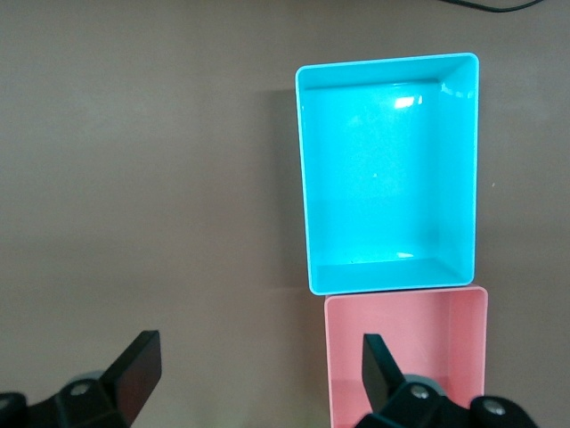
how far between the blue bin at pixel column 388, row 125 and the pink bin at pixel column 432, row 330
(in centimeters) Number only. 37
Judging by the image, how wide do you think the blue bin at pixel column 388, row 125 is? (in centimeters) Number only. 26
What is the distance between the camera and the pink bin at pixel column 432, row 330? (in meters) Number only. 0.61
